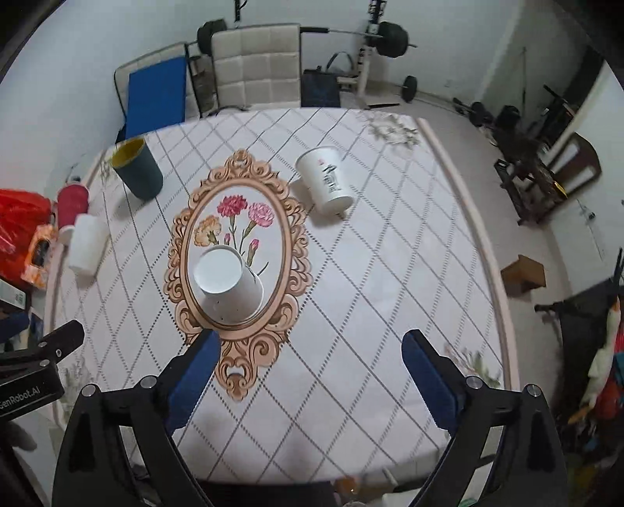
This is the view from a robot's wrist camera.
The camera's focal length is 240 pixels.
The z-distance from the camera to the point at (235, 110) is 83.4 cm.
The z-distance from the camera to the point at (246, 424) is 20.1 cm.
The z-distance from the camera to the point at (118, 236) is 27.7 cm.
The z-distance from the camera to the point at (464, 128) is 170.6 cm.
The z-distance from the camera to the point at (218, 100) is 78.5 cm.
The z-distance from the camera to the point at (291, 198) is 31.2 cm.
